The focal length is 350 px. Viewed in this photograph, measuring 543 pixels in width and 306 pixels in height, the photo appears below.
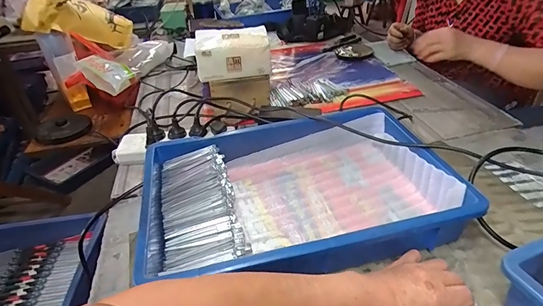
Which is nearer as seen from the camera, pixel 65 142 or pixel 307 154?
pixel 307 154

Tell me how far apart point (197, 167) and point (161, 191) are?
6.4cm

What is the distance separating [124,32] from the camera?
3.602ft

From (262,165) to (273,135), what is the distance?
2.29 inches

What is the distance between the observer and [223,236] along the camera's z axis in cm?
44.8

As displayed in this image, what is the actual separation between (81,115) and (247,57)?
611 millimetres

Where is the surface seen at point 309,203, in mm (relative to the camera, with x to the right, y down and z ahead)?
(59, 79, 536)

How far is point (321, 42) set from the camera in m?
1.146

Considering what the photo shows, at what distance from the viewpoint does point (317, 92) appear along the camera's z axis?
0.827 metres

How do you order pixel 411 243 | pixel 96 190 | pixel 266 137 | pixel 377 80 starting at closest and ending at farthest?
pixel 411 243 < pixel 266 137 < pixel 377 80 < pixel 96 190

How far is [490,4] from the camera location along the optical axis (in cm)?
85.7

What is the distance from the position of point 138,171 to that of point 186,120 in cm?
18.4

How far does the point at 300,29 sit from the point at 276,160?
0.716m

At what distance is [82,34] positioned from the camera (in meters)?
1.041

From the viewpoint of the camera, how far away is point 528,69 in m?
0.745

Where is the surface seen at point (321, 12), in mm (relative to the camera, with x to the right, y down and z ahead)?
(165, -465, 1143)

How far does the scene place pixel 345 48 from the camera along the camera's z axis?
1.058m

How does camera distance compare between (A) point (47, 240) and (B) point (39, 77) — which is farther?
(B) point (39, 77)

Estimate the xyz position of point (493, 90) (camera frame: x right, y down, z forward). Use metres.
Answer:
(0.628, -0.176, 0.976)

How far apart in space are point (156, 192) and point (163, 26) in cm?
94.1

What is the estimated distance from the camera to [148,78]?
3.203 feet

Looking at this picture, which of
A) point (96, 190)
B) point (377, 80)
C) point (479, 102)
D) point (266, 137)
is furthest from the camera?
point (96, 190)

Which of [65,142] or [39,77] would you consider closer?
[65,142]
